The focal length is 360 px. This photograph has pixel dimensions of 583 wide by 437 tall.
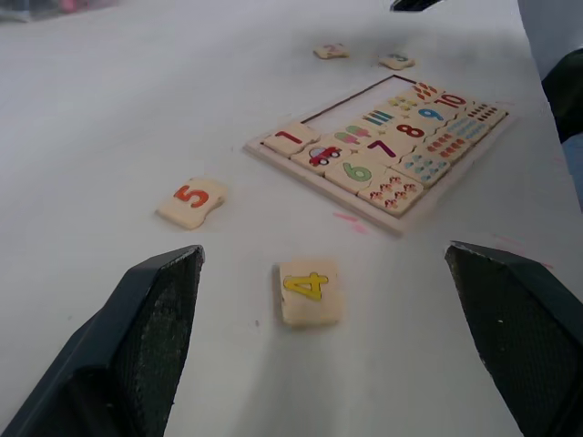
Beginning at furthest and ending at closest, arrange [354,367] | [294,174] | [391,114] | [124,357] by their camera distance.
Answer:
[391,114] > [294,174] > [354,367] > [124,357]

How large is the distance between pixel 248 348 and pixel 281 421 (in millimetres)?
32

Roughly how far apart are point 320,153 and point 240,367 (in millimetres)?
161

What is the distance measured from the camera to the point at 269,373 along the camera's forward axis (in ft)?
0.464

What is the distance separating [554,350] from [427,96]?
1.032 feet

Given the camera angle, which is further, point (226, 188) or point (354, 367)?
point (226, 188)

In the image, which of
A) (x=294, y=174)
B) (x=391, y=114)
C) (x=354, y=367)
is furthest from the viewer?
(x=391, y=114)

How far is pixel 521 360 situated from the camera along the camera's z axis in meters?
0.072

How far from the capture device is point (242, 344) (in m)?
0.150

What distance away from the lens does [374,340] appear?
0.154 m

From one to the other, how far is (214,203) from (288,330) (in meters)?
0.090

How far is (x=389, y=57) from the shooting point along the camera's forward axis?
0.416 metres

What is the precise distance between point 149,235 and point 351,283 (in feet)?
0.366

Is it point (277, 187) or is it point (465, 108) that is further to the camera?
point (465, 108)

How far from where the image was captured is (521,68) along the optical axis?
41.2cm

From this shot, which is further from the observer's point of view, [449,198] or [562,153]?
[562,153]

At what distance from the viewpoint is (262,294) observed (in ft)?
0.558

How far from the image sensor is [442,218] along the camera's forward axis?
0.708 ft

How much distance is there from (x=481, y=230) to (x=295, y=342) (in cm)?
13.0

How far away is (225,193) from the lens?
8.80 inches

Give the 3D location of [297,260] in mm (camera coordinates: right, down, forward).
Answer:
(2, 24, 181)

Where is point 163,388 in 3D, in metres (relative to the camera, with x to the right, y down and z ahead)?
(-0.027, 0.036, 0.074)

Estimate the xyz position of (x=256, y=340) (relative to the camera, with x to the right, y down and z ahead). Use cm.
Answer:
(-1.5, 5.4, 15.2)
